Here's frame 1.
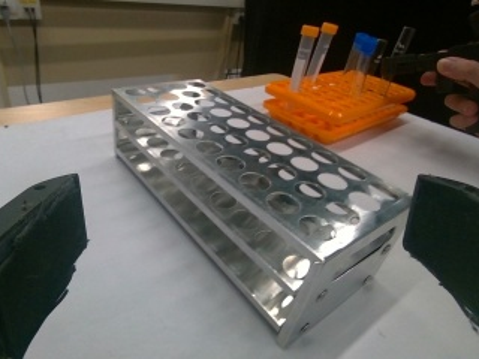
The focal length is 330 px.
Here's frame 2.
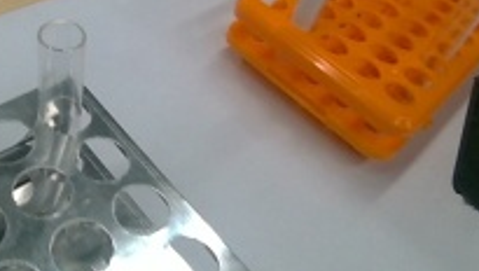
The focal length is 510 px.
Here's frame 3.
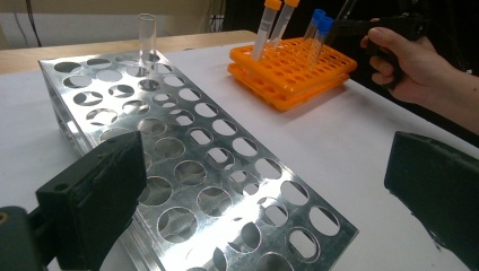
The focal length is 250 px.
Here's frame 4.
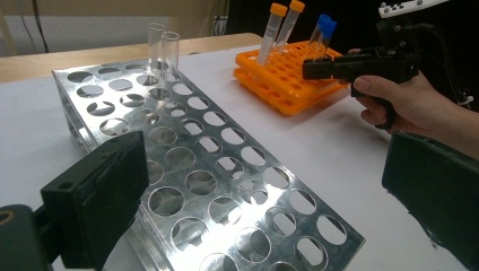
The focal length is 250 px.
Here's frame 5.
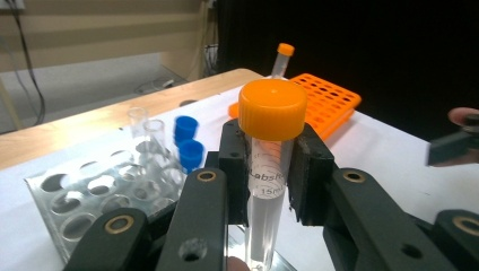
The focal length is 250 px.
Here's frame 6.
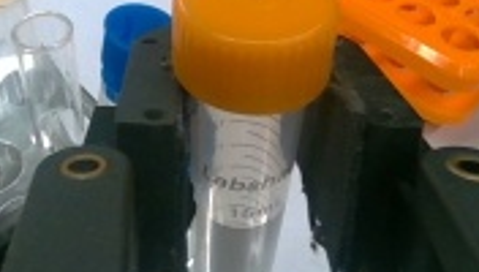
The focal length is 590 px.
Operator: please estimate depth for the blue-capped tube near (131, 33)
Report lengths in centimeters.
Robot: 10.4 cm.
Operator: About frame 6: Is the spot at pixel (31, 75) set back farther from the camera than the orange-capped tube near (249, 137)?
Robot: Yep.
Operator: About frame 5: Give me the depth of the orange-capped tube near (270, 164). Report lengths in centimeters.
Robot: 9.0 cm.
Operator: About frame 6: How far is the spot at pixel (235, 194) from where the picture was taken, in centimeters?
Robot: 9.8 cm.
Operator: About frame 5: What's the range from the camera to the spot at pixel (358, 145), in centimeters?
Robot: 40.8 cm.
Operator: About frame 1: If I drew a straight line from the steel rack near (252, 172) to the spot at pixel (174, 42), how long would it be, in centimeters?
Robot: 170.0 cm.
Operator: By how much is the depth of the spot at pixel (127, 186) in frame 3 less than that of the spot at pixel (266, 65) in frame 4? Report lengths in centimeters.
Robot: 29.0 cm.
